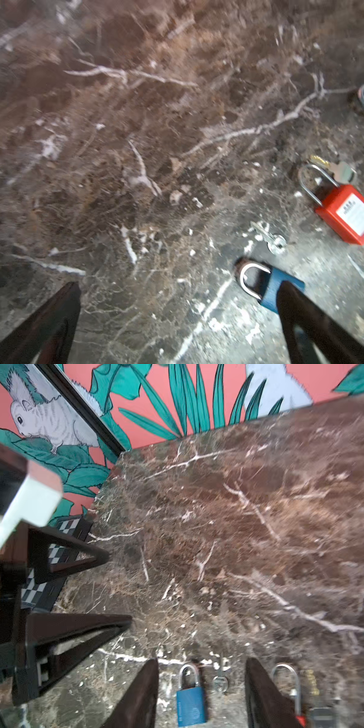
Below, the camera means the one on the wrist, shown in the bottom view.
Question: Where is the blue padlock @ (191,695) left-right relative to the gripper fingers, and how far?
Answer: That's 0.9 cm to the left.

Question: What's the approach-axis offset to the blue padlock @ (191,695) from the fingertips?
Answer: About 8.7 cm, forward only.

Question: Find the gripper-frame vertical offset from the pointing axis to the blue padlock @ (191,695).
Answer: You need 16.9 cm down.

